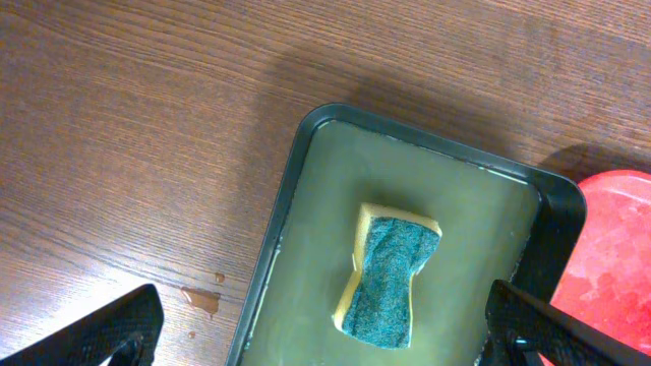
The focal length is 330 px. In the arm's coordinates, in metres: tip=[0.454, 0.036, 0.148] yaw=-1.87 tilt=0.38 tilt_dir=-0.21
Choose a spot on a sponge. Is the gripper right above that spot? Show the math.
Sponge: pixel (399, 235)
Spot straight below the gripper: (331, 213)
Error right in the image ~ 0.045 m
Error up in the image ~ -0.009 m
Image right, in the arm's axes = (cos(yaw), sin(yaw)) = (cos(-1.87), sin(-1.87)) = (-0.295, -0.956)
Image up, in the arm's axes = (-sin(yaw), cos(yaw)) = (0.956, -0.295)
Move = error right * image right + error up * image up = 0.045 * (-0.295, -0.956) + (-0.009) * (0.956, -0.295) = (-0.022, -0.040) m
Target = tip + move = (0.454, 0.036) + (-0.022, -0.040) = (0.432, -0.004) m
Distance to move = sqrt((-0.022)**2 + (-0.040)**2) = 0.046 m
Lined up (within 0.02 m)? 0.046 >= 0.02, so no
